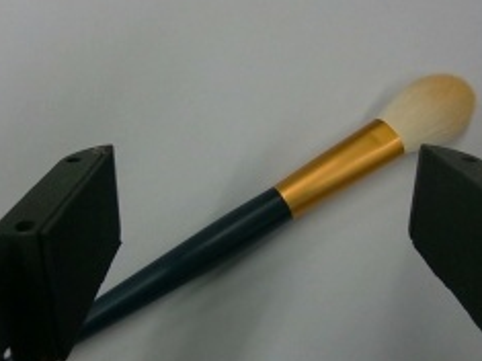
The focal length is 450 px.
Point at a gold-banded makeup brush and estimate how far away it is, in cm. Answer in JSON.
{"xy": [425, 115], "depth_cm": 15.3}
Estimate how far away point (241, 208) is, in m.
0.149
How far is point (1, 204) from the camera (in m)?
0.163
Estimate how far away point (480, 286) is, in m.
0.079
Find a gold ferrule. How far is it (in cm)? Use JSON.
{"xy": [368, 148], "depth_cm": 15.4}
